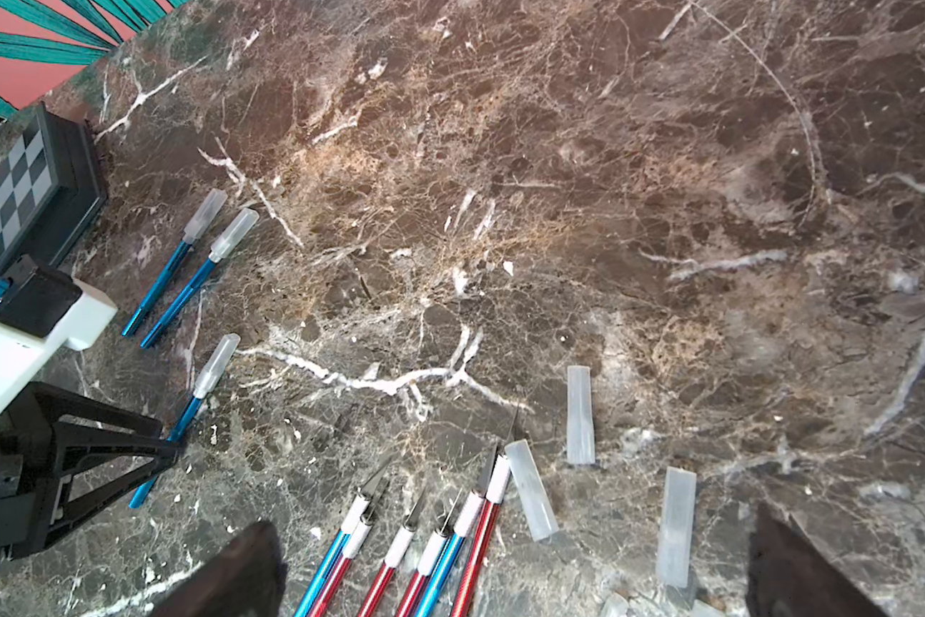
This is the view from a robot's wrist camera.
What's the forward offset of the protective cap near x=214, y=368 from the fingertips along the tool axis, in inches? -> 8.3
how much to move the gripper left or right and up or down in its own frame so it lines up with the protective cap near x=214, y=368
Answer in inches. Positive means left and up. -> [8.4, -4.9]
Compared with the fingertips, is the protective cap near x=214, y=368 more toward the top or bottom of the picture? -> top
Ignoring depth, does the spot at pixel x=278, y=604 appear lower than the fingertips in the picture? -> yes
